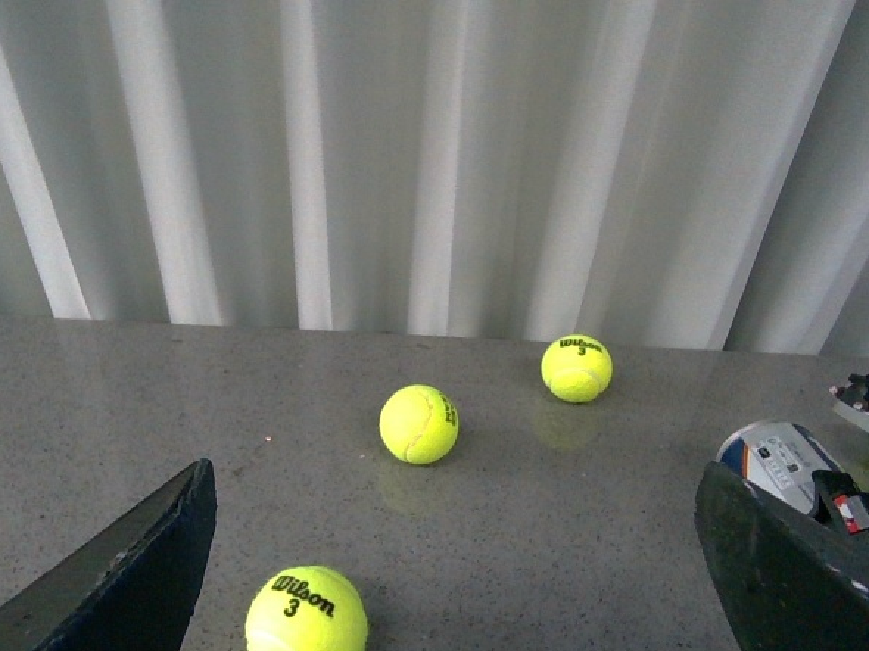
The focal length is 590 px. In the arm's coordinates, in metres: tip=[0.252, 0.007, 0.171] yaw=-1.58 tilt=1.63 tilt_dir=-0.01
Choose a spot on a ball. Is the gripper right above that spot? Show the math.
Ball: pixel (307, 625)
Spot straight below the gripper: below the picture
Error right in the picture ≈ -0.050 m
Error up in the picture ≈ 0.133 m
Picture right, in the arm's axes = (cos(yaw), sin(yaw)) = (cos(-1.58), sin(-1.58)) = (-0.009, -1.000)
Picture up, in the arm's axes = (-sin(yaw), cos(yaw)) = (1.000, -0.009)
Move = error right × picture right + error up × picture up = -0.050 × (-0.009, -1.000) + 0.133 × (1.000, -0.009) = (0.133, 0.049) m
New position = tip + move = (0.252, 0.007) + (0.133, 0.049) = (0.385, 0.056) m
Length of the move = √(0.133² + 0.049²) = 0.142 m
Lined up (within 0.02 m)? 0.142 ≥ 0.02, so no
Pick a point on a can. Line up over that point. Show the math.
Can: pixel (778, 455)
Spot straight below the gripper: below the picture
Error right in the picture ≈ 0.250 m
Error up in the picture ≈ 0.238 m
Picture right, in the arm's axes = (cos(yaw), sin(yaw)) = (cos(-1.58), sin(-1.58)) = (-0.009, -1.000)
Picture up, in the arm's axes = (-sin(yaw), cos(yaw)) = (1.000, -0.009)
Move = error right × picture right + error up × picture up = 0.250 × (-0.009, -1.000) + 0.238 × (1.000, -0.009) = (0.236, -0.252) m
New position = tip + move = (0.252, 0.007) + (0.236, -0.252) = (0.488, -0.245) m
Length of the move = √(0.236² + (-0.252)²) = 0.345 m
Lined up to begin with (within 0.02 m)? 0.345 ≥ 0.02, so no
